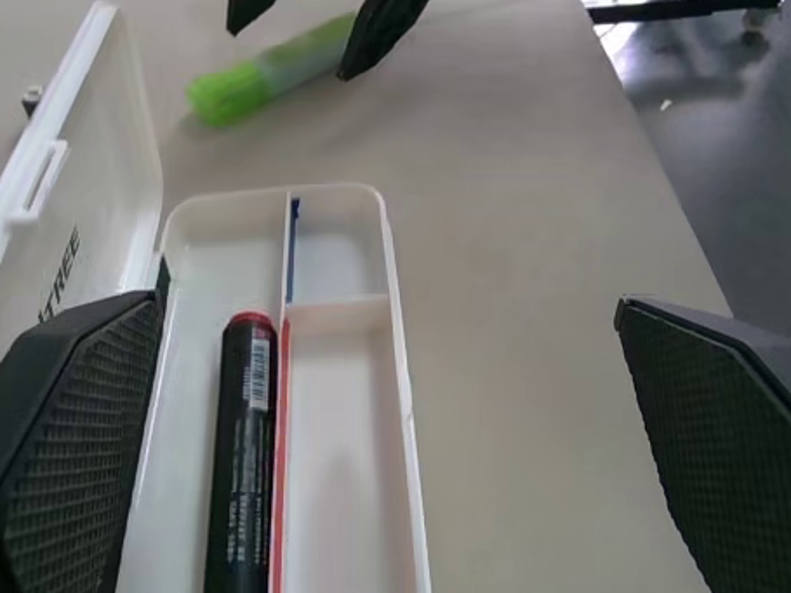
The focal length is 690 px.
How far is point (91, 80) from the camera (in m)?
0.194
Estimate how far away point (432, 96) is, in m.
0.333
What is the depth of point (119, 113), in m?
0.223
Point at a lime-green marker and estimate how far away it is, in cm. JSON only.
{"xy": [223, 98], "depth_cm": 32.4}
